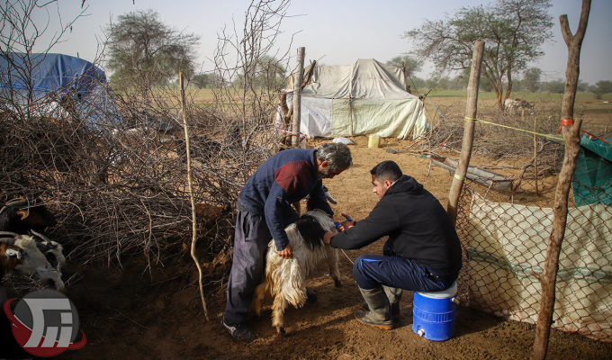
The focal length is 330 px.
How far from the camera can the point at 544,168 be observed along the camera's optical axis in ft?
24.9

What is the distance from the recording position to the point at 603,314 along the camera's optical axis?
2.57 meters

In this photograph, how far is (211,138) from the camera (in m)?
4.35

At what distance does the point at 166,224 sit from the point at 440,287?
258 centimetres

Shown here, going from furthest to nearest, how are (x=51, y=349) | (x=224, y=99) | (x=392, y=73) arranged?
(x=392, y=73) > (x=224, y=99) > (x=51, y=349)

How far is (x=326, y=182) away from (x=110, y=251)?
5052 millimetres

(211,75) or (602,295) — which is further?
(211,75)

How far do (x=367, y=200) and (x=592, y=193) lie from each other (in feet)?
11.7

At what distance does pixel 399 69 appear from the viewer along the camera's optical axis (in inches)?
592

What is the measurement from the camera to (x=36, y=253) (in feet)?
8.67

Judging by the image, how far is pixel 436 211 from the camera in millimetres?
2428

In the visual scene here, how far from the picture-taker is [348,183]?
24.7 ft

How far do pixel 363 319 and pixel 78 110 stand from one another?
4.17 metres

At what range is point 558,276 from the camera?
262 cm

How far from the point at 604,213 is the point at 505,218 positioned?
66 cm

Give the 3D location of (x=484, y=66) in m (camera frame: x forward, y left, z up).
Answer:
(17.47, -9.50, 6.05)

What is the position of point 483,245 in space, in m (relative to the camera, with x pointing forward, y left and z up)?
(2.88, -1.56, -0.57)

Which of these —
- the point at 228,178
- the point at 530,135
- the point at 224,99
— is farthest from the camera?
the point at 530,135

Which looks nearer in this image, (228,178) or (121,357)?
(121,357)

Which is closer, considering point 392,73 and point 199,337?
point 199,337

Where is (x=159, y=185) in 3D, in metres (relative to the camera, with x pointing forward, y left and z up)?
(3.58, 1.59, -0.06)

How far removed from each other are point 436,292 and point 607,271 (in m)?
1.30

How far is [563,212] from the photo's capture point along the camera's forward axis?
81.6 inches
